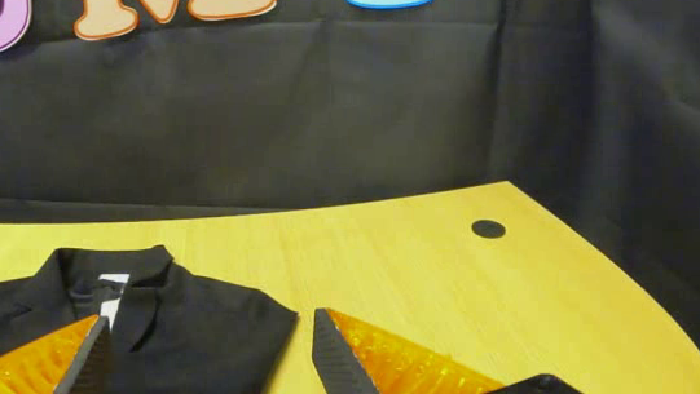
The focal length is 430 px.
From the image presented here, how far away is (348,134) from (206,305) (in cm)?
45.0

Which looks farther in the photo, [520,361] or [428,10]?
[428,10]

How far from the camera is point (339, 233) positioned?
2.071 ft

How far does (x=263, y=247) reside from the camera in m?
0.59

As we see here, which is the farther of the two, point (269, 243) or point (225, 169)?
point (225, 169)

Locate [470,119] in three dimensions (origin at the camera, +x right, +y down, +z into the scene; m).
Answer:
(0.236, -0.158, 0.782)

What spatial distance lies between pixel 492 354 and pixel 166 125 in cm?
66.8

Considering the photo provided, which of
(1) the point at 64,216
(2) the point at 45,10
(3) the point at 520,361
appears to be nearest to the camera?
(3) the point at 520,361

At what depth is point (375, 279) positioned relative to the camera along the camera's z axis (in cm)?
52.4

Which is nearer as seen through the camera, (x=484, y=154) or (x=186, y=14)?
(x=186, y=14)

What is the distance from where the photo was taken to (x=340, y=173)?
80.4 centimetres

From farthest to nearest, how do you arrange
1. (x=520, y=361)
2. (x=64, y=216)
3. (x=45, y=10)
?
(x=64, y=216)
(x=45, y=10)
(x=520, y=361)

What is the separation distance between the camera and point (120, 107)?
68.2cm

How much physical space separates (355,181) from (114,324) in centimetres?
52.9

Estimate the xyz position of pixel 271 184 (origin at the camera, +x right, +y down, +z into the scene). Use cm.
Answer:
(-14.8, -2.9, 79.7)

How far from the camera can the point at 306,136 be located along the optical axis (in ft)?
2.51

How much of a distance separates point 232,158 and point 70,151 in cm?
32.7

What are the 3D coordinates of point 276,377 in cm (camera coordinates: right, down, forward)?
(-5.7, 19.6, 37.2)

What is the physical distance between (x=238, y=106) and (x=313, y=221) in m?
0.27

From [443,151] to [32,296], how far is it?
28.70 inches

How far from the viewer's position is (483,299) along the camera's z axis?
47.4 cm

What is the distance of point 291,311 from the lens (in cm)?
45.3

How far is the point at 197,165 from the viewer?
0.76 meters
